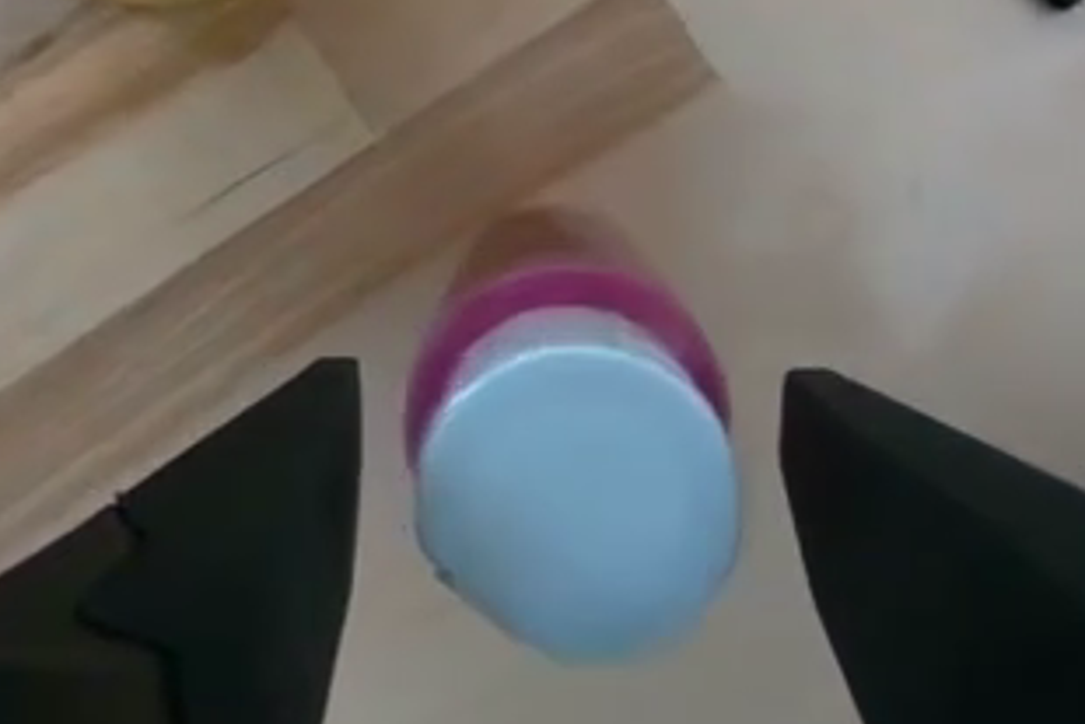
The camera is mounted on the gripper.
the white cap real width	1.1 inches
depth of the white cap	3.7 inches
